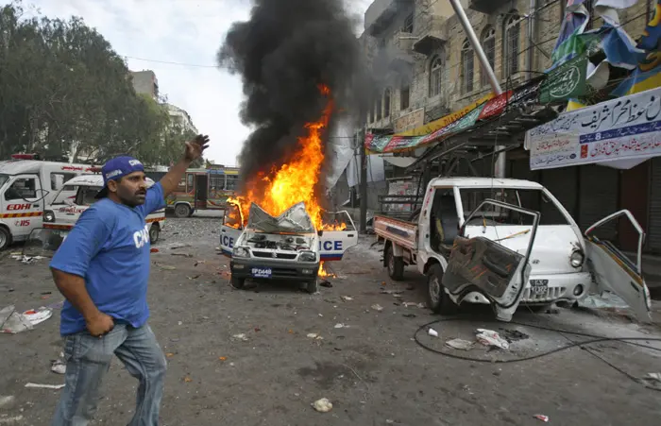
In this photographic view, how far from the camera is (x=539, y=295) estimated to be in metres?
4.90

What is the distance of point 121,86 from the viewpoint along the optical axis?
84.1 ft

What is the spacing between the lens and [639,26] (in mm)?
9000

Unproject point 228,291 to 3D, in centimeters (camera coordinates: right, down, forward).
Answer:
(-179, 139, 723)

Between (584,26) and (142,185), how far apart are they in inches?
407

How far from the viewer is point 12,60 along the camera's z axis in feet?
61.7

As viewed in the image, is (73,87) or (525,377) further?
(73,87)

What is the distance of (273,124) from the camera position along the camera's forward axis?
35.2 feet

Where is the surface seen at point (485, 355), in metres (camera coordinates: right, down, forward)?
(1.68, 1.54, 4.41)

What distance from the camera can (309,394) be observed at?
139 inches

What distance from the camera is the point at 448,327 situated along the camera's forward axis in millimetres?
5355

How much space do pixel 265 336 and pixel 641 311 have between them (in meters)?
4.15

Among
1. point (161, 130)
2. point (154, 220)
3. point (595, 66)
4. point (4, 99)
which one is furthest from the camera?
point (161, 130)

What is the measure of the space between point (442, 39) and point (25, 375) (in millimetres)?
17502

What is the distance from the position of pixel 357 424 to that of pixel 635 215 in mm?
9237

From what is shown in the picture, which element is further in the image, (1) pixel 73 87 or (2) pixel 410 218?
(1) pixel 73 87

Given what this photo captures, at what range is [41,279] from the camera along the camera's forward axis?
777 centimetres

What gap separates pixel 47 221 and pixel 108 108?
1637 centimetres

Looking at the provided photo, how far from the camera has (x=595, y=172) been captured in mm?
10234

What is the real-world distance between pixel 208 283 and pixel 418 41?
1434cm

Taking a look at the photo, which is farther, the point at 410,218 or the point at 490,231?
the point at 410,218

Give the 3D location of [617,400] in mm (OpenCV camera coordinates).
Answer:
(2428, 1592, 3467)

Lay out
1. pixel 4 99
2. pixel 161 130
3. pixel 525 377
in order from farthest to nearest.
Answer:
pixel 161 130, pixel 4 99, pixel 525 377
